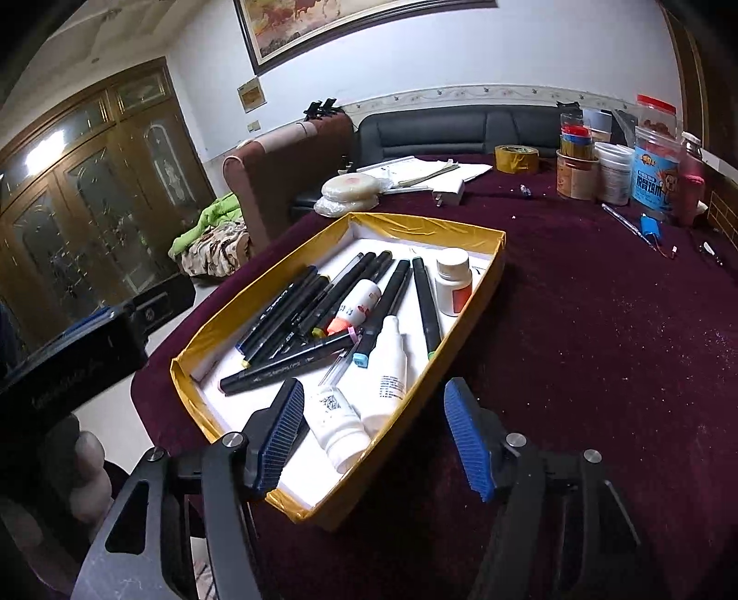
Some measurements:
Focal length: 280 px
Query: What's the depth to the tape roll at column 515, row 158? Roughly is fine. Don't use digits.
Result: four hundred eighty-four millimetres
Query: Say the depth of the small white pill bottle at column 453, row 280. Roughly is fine. Don't use digits.
Result: two hundred twenty-six millimetres
Query: Could you estimate how far the gold-rimmed white tray at column 429, row 229 is from the camera? Roughly is fine. Don't use digits.
Result: three hundred twenty-six millimetres
Query: How far is the small white pill bottle at column 453, row 280 from the gold-rimmed white tray at column 429, row 229? Roughly is fine. Don't use digits.
Result: one hundred twenty-four millimetres
Query: whether point column 406, row 542 is farther from the viewer than point column 237, row 221
Result: nope
